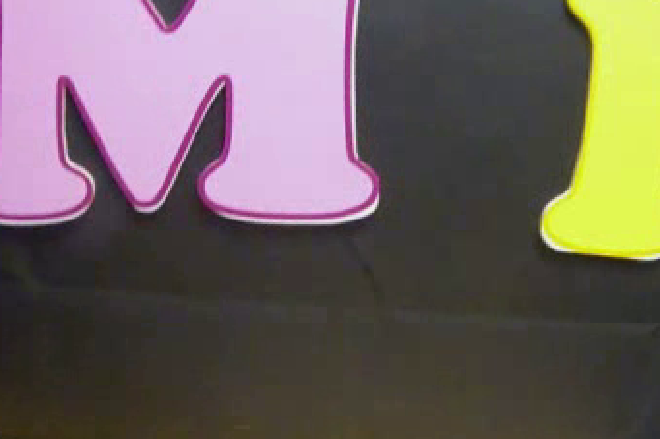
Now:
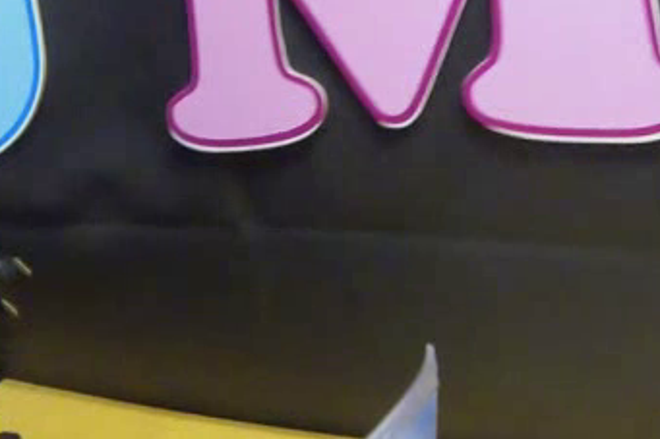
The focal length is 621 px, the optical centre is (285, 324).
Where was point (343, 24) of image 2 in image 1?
[112, 127]
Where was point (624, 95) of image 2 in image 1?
[321, 187]
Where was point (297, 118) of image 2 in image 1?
[71, 201]
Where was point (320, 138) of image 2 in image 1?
[88, 217]
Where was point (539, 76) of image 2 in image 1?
[256, 172]
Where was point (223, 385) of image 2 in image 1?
[8, 418]
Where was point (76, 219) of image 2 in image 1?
out of view
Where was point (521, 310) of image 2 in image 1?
[244, 353]
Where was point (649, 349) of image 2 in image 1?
[354, 382]
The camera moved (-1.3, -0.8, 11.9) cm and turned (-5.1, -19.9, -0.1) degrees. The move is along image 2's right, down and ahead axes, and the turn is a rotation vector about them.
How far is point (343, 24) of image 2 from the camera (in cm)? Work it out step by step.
Match in image 1: (112, 127)
Lens distortion: too large to triangulate
Depth: about 34.7 cm
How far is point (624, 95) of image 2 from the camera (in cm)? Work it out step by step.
Match in image 1: (321, 187)
Lens distortion: too large to triangulate
Depth: about 31.6 cm
